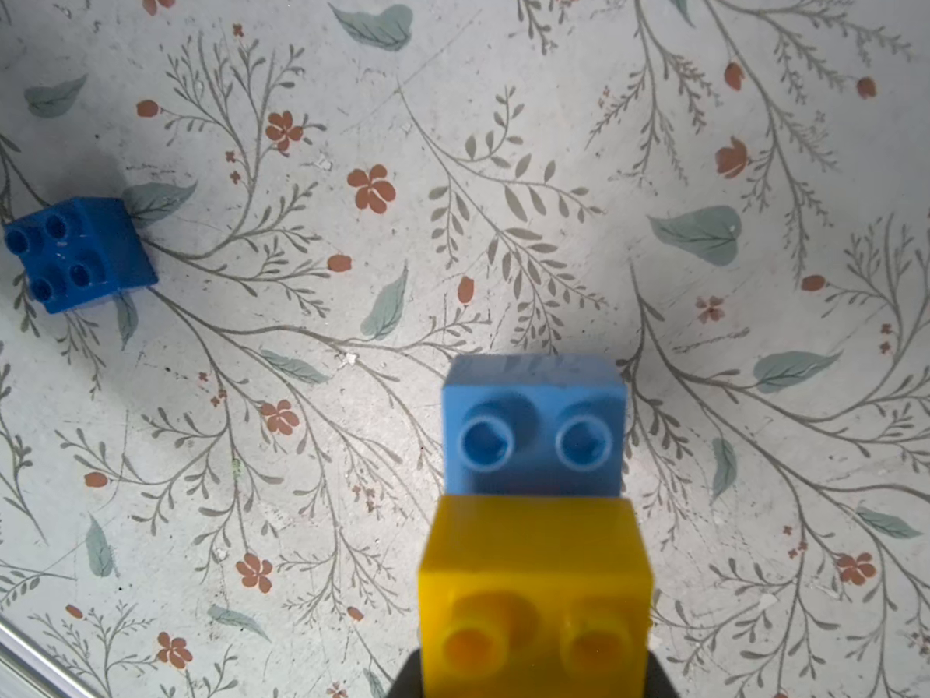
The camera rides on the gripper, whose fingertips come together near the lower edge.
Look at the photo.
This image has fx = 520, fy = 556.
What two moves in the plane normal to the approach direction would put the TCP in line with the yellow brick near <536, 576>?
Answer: left: 0.1 cm and up: 3.3 cm
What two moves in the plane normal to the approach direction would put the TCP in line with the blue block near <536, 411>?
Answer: left: 0.1 cm and up: 4.5 cm
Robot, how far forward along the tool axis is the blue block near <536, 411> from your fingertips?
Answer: around 1.3 cm
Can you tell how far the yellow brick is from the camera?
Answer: around 7.2 cm
